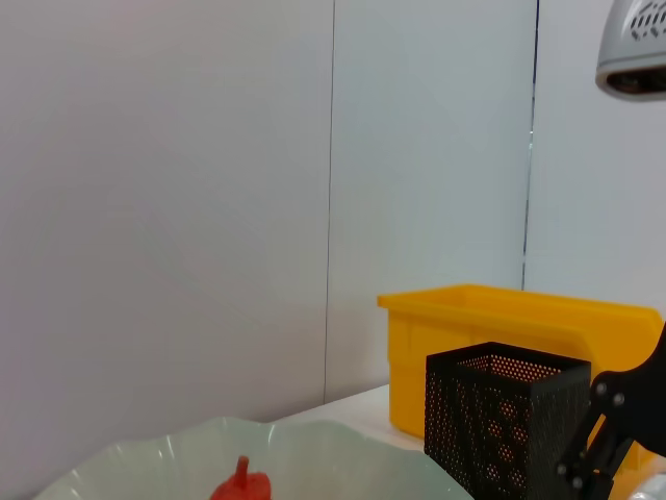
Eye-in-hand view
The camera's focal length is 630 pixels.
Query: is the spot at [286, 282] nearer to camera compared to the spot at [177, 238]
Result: No
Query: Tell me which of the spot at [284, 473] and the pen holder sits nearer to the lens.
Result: The pen holder
